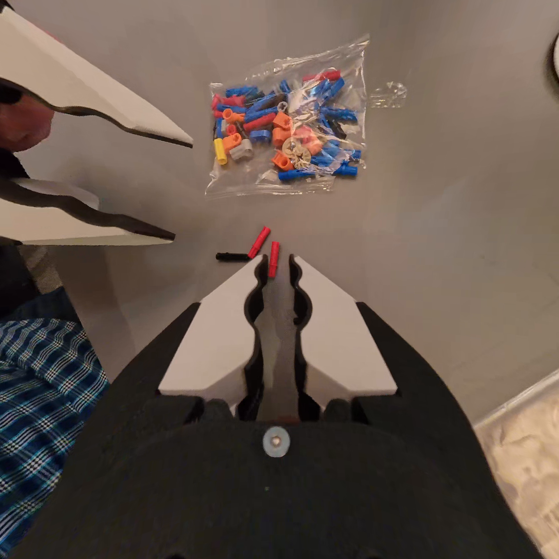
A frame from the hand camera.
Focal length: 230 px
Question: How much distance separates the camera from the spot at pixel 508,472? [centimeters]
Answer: 11.8 centimeters

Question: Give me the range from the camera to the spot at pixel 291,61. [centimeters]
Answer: 15.9 centimeters

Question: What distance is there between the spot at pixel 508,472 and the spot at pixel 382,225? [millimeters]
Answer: 142 millimeters

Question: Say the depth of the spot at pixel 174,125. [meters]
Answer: 0.109 meters

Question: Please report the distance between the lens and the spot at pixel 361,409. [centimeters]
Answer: 6.0 centimeters

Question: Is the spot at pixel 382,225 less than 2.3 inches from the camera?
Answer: no

